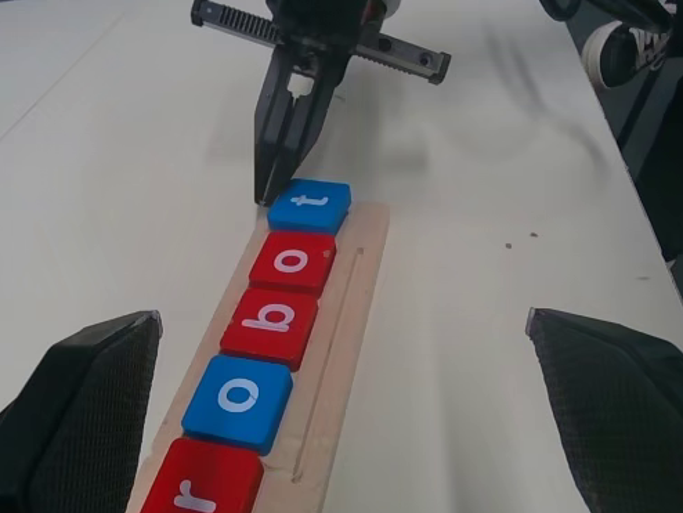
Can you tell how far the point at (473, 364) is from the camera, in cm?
20.8 centimetres.
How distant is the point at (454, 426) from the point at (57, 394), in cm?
15.1 centimetres.
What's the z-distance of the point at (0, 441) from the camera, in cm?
5.8 centimetres.
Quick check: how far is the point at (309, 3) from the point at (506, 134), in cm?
14.1 centimetres.
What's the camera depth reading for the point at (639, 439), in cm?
7.4 centimetres.
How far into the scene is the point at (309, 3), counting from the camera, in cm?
23.9 centimetres.
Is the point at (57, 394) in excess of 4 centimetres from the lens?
Yes.
